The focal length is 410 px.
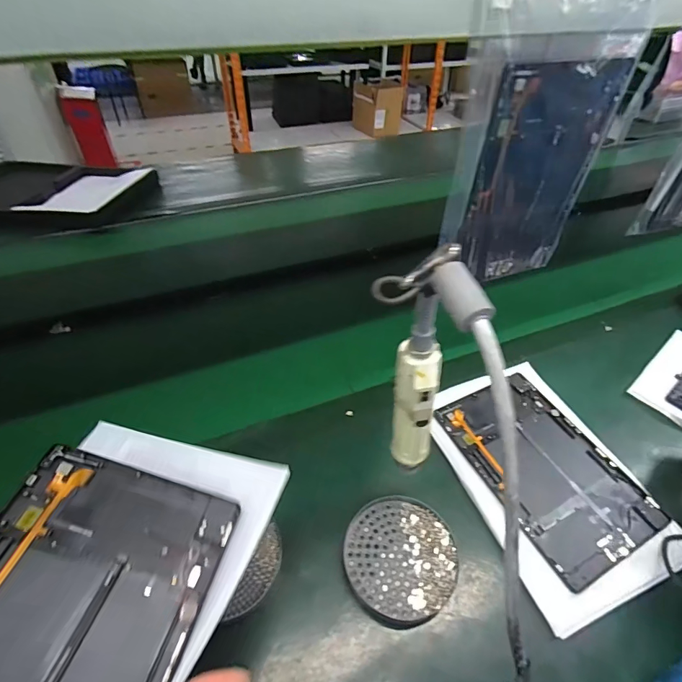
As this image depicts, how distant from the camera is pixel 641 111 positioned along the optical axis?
1324 millimetres

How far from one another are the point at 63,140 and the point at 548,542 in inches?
99.75

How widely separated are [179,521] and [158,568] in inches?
1.24

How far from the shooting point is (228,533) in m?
0.306

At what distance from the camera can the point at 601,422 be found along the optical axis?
57.7cm

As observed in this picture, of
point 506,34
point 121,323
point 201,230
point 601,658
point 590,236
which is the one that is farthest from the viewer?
point 201,230

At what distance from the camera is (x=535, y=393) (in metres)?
0.566

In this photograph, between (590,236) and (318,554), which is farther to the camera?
(590,236)

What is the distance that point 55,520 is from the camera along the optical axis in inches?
11.62

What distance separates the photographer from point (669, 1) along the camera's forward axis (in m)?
0.374

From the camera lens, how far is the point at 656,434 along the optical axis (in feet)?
1.809

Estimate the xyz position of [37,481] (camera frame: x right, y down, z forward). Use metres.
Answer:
(-0.226, 0.104, 0.305)

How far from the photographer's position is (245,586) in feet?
1.311

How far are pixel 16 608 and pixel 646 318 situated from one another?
2.916 ft

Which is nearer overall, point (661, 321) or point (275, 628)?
point (275, 628)

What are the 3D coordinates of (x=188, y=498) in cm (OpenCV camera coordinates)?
(-11.8, 12.2, 31.7)

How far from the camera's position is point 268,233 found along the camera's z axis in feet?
5.285

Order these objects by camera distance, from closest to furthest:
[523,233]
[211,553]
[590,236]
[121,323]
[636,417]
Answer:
[211,553], [523,233], [636,417], [121,323], [590,236]

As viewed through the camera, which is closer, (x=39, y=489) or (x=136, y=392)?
(x=39, y=489)

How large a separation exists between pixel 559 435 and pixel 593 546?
13.5cm

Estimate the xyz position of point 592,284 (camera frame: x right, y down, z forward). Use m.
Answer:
(0.483, -0.109, 0.786)

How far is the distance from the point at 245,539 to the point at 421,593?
20.4cm

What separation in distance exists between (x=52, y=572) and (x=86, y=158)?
2455 mm
